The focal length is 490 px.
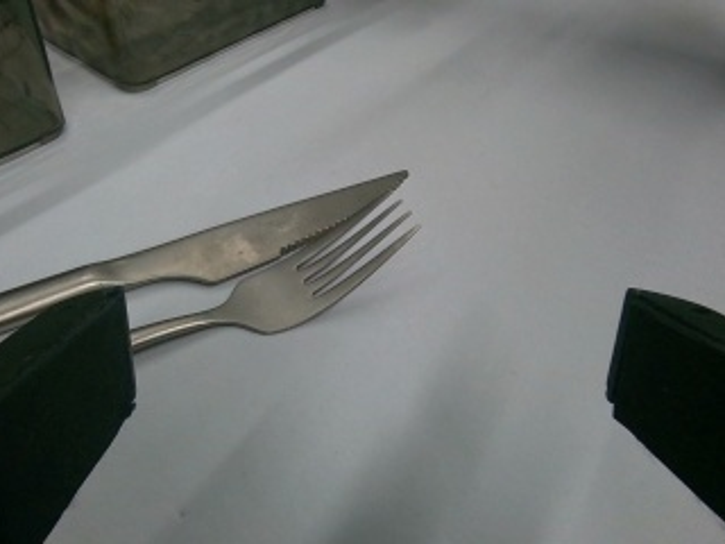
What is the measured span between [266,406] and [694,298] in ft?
0.56

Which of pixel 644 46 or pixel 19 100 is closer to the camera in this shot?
pixel 19 100

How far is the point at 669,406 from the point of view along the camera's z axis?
77 millimetres

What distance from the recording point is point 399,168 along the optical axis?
21.5 centimetres

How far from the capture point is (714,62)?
0.35 m

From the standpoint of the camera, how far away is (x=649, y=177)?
0.25 m

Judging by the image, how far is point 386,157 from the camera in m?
0.22

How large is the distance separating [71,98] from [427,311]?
0.17 m

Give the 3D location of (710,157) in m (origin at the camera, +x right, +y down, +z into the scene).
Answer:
(0.182, -0.060, 0.270)

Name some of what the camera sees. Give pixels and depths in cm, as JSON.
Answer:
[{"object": "steel knife", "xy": [220, 245], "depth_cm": 16.9}, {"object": "fork", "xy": [300, 282], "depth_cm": 16.7}]

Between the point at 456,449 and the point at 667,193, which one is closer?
the point at 456,449

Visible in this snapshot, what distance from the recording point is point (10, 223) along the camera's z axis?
0.517 feet

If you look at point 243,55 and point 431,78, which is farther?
point 431,78

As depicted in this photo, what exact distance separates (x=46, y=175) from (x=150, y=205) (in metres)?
0.04

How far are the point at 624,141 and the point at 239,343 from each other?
22.7cm

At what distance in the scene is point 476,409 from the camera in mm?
152

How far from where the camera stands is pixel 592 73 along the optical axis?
30.4 cm

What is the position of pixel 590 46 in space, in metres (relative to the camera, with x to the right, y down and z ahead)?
(0.147, -0.146, 0.328)
